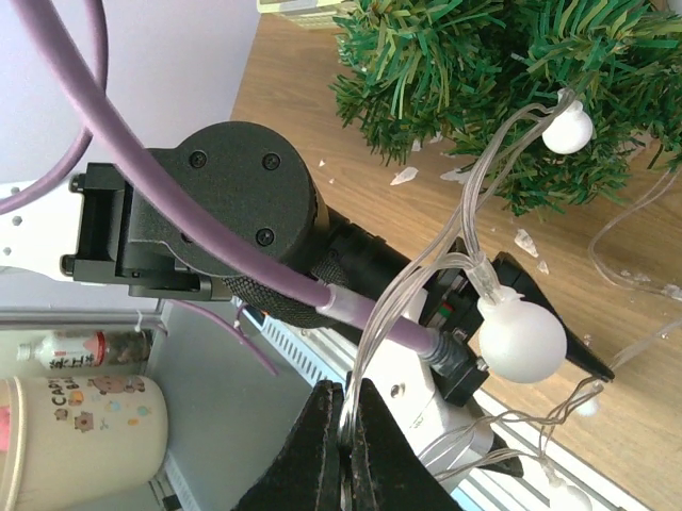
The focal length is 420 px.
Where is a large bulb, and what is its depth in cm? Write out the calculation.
Pixel: (522, 338)
Opposite edges: (479, 336), (565, 333)
Size in pixels = √((565 - 479)² + (336 - 333)²) = 86 px
Actual size ≈ 3.4 cm
Distance from the camera = focal length · actual size / size in pixels = 420 · 3.4 / 86 = 16.6 cm
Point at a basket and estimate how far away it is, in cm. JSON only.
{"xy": [311, 20], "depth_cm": 55.5}
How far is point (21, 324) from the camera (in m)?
0.73
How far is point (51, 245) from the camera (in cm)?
22.2
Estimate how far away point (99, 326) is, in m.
0.83
